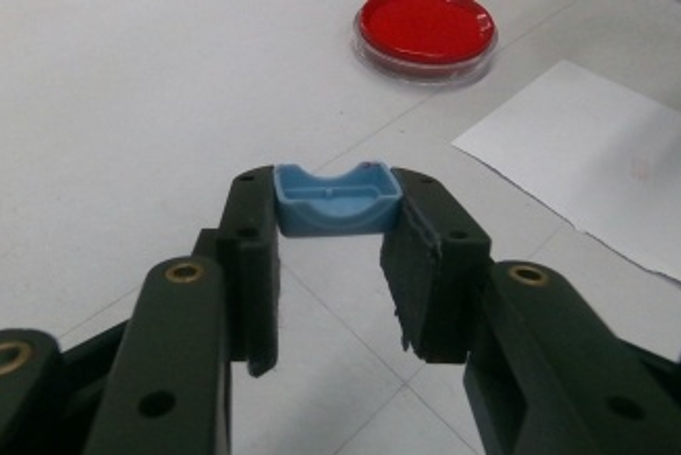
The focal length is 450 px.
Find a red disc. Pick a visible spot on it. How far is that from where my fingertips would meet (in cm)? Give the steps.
Where the fingertips would meet: at (321, 230), depth ≈ 10.8 cm
Red disc: at (428, 32), depth ≈ 25.1 cm
Forward = object depth - fingertip depth = 25.1 - 10.8 = 14.3 cm
Right of the fingertips ≈ 6.7 cm
Down from the fingertips ≈ -11.7 cm
Distance = sqrt(forward^2 + right^2 + down^2) = sqrt(14.3^2 + 6.7^2 + (-11.7)^2) = 19.7 cm
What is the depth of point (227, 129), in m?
0.223
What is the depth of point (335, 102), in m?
0.236
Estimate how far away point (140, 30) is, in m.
0.275
